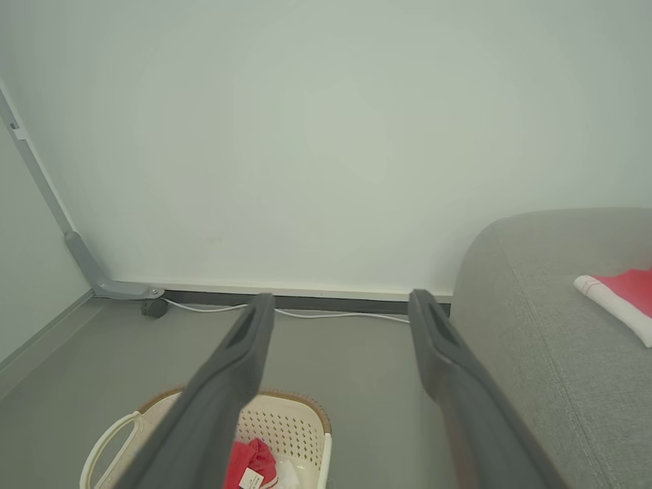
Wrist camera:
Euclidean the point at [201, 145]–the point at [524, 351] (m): 0.703
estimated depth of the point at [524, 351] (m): 0.307
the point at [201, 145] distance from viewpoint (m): 0.741
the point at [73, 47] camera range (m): 0.687
